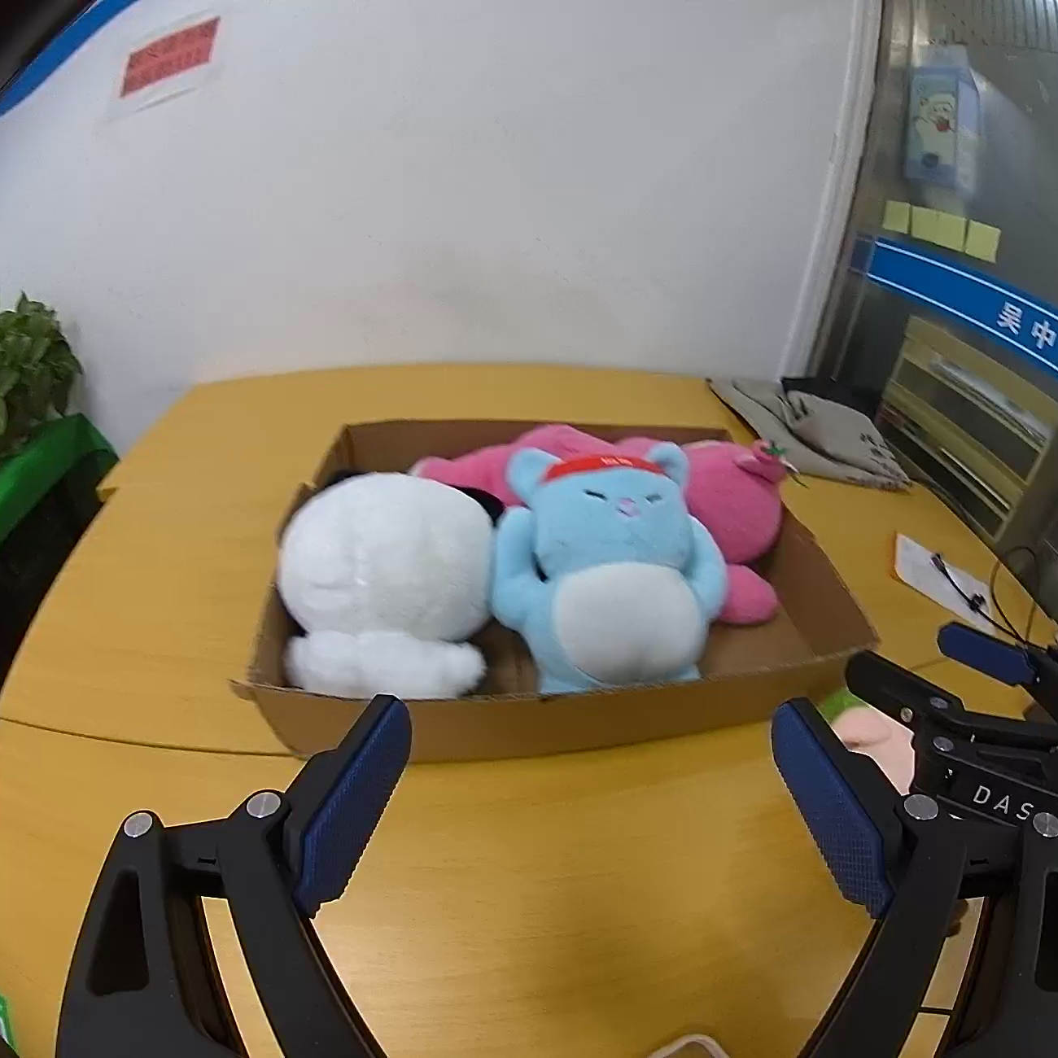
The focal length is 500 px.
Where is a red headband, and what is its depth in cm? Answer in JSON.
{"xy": [608, 462], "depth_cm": 35.5}
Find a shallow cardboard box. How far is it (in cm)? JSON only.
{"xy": [566, 725], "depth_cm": 29.8}
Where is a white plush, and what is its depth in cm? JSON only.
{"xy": [387, 579], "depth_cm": 27.1}
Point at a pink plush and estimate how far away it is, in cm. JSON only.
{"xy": [737, 505], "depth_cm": 42.8}
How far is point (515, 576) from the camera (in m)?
0.334
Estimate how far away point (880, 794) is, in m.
0.076
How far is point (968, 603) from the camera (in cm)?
54.2
